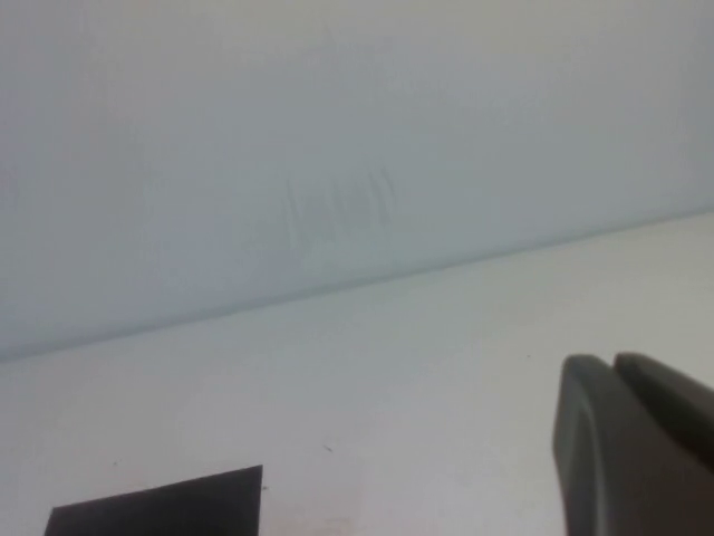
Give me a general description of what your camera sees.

Most of the view is a pale, nearly empty surface, with a plain bluish-white area like a wall beyond it. A flat-looking black shape with straight edges shows at the bottom left, and a dark grey form, probably part of my gripper, comes in at the lower right.

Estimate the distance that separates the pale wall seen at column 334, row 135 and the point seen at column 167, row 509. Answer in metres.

0.411 m

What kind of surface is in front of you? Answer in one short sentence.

It is a plain, pale, mostly bare surface with a few small specks on it.

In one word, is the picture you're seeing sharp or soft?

Soft

